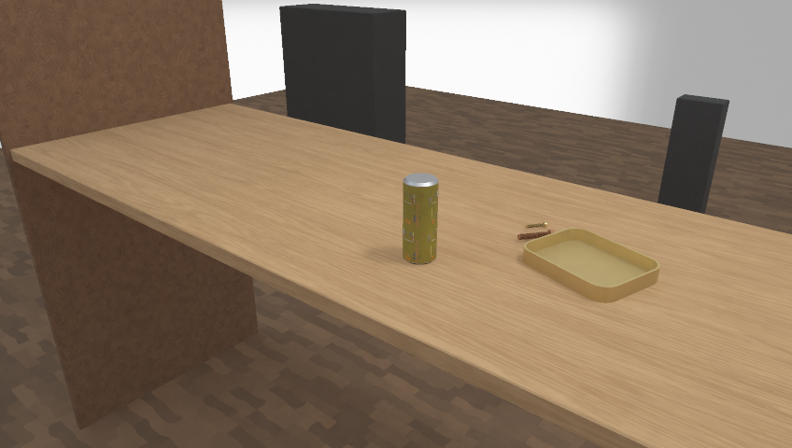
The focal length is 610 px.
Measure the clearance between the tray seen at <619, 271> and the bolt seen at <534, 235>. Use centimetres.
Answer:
approximately 1.5cm
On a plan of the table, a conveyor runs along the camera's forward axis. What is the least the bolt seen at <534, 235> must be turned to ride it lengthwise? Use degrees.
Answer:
approximately 79 degrees
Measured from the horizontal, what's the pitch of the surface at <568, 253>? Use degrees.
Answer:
approximately 0 degrees
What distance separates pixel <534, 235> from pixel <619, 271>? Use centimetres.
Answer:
approximately 15.4cm
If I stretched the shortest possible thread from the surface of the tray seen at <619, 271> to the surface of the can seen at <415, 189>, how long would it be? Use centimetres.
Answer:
approximately 13.4cm
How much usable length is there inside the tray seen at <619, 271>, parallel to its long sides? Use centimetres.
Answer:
approximately 16.3cm
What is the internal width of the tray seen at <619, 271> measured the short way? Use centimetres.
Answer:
approximately 13.0cm
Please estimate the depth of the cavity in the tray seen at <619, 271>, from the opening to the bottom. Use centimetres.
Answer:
approximately 2.1cm
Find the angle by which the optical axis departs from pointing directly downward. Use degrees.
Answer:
approximately 66 degrees
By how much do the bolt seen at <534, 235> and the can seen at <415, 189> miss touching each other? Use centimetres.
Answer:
approximately 15.0cm
